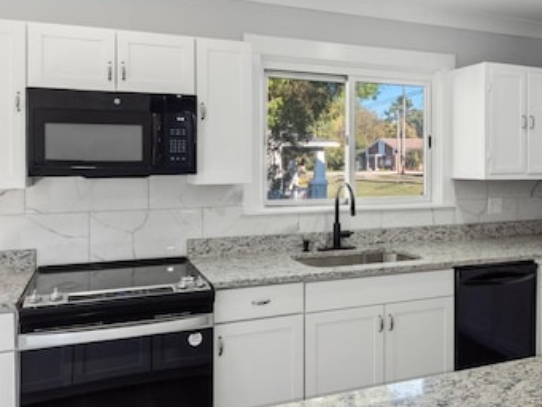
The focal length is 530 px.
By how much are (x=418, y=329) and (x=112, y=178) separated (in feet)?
6.01

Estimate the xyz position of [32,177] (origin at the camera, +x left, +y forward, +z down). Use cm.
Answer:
(112, 257, -13)

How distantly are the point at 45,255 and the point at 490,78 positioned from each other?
2.86m

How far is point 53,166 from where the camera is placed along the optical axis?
246 centimetres

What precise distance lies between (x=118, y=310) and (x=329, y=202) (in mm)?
1657

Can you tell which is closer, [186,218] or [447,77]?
[186,218]

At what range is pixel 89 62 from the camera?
2.55 metres

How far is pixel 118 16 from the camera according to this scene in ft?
9.43

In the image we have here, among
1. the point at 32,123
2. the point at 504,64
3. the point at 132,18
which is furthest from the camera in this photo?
the point at 504,64

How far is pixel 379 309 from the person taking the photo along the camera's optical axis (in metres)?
2.78

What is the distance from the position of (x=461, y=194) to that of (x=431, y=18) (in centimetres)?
126

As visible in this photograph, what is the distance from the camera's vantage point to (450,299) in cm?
293

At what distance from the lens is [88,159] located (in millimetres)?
2502

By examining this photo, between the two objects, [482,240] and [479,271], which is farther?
[482,240]

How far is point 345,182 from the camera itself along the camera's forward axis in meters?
3.51

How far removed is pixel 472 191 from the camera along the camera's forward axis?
3.76m

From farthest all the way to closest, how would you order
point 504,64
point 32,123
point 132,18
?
point 504,64
point 132,18
point 32,123

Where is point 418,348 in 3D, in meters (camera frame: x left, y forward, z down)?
(-0.81, 2.88, 0.79)

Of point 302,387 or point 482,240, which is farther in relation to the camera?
point 482,240

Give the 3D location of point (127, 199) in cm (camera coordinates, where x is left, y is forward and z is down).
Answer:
(78, 294, -3)

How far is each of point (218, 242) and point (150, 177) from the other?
1.84 feet

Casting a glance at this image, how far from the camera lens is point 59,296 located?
223 cm

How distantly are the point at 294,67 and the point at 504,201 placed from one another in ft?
6.19
